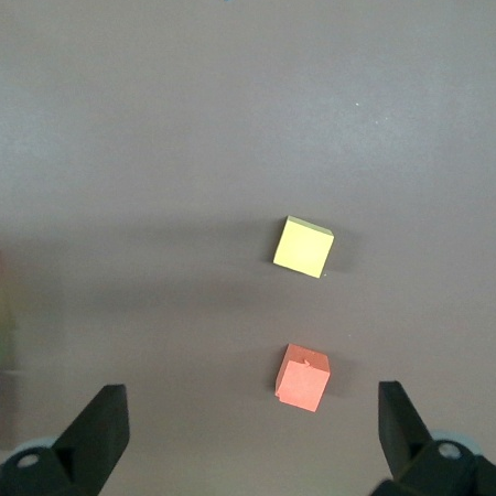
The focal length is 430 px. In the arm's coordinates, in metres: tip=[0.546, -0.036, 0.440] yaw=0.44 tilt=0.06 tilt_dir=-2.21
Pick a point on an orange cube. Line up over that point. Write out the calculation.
Orange cube: at (303, 377)
Where the gripper would land: (286, 237)
Offset right in the picture: about 0.022 m
Offset up in the picture: about -0.190 m
Picture right, in the arm's axes = (cos(yaw), sin(yaw)) = (cos(0.44), sin(0.44)) = (0.905, 0.426)
Picture up, in the arm's axes = (-sin(yaw), cos(yaw)) = (-0.426, 0.905)
Move = offset right * picture right + offset up * picture up = 0.022 * (0.905, 0.426) + (-0.190) * (-0.426, 0.905) = (0.101, -0.163) m
Target = tip + move = (0.546, -0.036) + (0.101, -0.163) = (0.647, -0.199) m
Length of the move = sqrt(0.101^2 + (-0.163)^2) = 0.192 m
Lined up to begin with (within 0.02 m)? 0.192 >= 0.02, so no
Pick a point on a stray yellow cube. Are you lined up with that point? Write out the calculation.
Stray yellow cube: at (305, 243)
Where the gripper would land: (286, 237)
Offset right in the picture: about 0.024 m
Offset up in the picture: about -0.007 m
Picture right, in the arm's axes = (cos(yaw), sin(yaw)) = (cos(0.44), sin(0.44)) = (0.905, 0.426)
Picture up, in the arm's axes = (-sin(yaw), cos(yaw)) = (-0.426, 0.905)
Move = offset right * picture right + offset up * picture up = 0.024 * (0.905, 0.426) + (-0.007) * (-0.426, 0.905) = (0.025, 0.004) m
Target = tip + move = (0.546, -0.036) + (0.025, 0.004) = (0.571, -0.032) m
Length of the move = sqrt(0.025^2 + 0.004^2) = 0.025 m
Lined up (within 0.02 m)? 0.025 >= 0.02, so no
